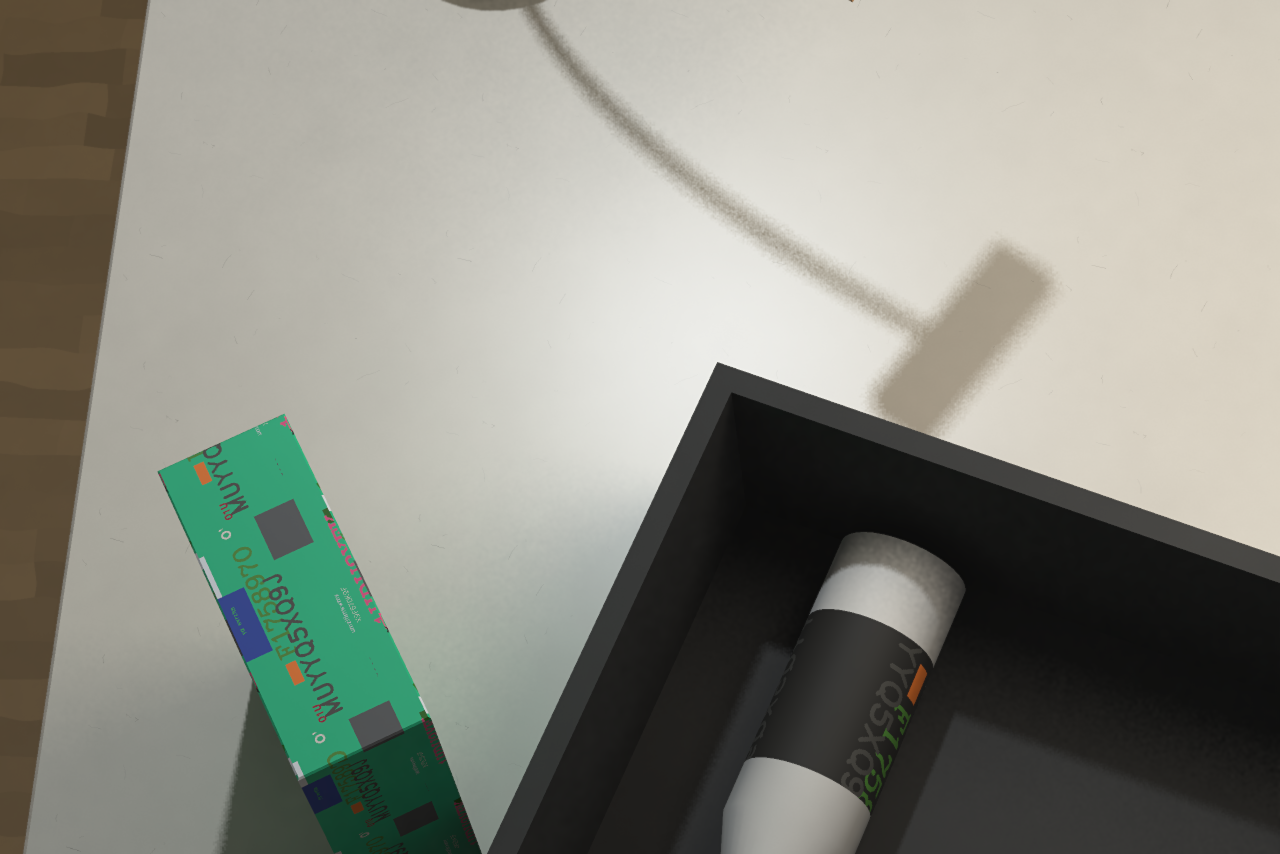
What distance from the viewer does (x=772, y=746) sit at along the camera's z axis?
145.1 cm

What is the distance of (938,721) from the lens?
1.51 metres

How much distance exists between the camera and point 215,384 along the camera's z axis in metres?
1.62

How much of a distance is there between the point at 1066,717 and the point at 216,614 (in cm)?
39.6

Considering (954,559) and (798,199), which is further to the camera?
(798,199)

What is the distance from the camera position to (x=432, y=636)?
1.55m

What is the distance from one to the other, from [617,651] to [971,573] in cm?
19.2

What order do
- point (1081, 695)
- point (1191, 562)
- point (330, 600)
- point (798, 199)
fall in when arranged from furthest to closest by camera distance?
point (798, 199)
point (1081, 695)
point (1191, 562)
point (330, 600)

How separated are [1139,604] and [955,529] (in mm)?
87

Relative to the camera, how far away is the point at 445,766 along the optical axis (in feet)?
4.42

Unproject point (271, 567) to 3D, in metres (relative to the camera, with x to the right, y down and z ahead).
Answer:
(-0.147, 0.056, 1.336)

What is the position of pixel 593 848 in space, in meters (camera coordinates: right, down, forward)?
(-0.021, 0.188, 1.495)

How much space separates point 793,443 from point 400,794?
0.25m

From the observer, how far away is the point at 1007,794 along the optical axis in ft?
4.89

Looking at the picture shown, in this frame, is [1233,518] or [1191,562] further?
[1233,518]

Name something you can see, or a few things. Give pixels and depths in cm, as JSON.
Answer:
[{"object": "box", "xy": [317, 647], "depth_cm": 131.8}]

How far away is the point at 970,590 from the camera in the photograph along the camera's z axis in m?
1.53

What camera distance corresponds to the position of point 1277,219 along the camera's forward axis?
5.286ft
